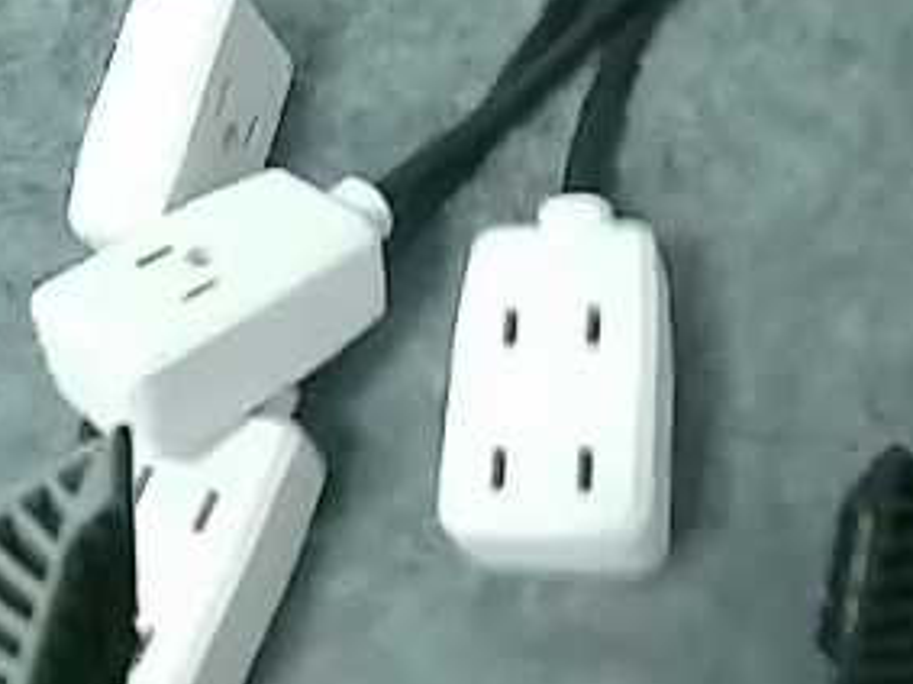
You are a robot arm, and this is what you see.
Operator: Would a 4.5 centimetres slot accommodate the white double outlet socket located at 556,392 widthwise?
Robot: yes
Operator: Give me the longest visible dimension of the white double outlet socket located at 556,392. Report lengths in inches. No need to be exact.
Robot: approximately 2 inches
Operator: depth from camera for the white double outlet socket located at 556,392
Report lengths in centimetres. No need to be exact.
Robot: approximately 18 centimetres
